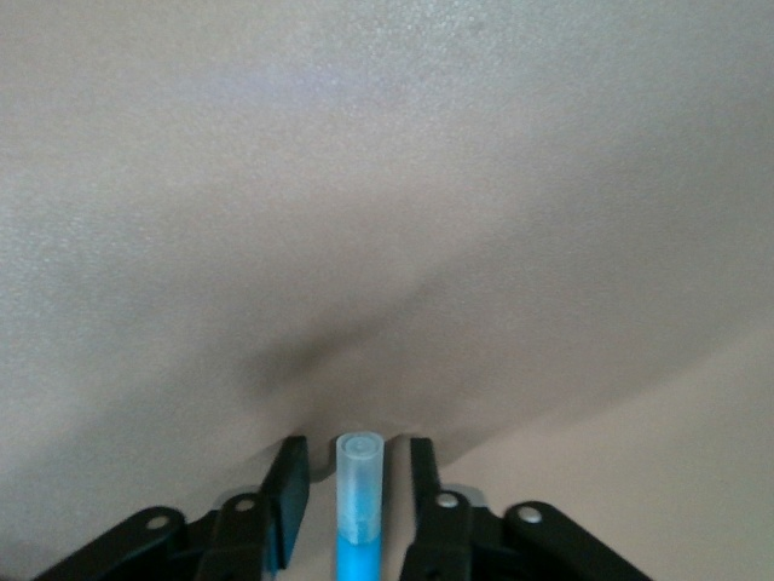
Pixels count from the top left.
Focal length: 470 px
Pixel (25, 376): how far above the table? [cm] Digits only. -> 0.0
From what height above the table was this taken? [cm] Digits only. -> 13.7
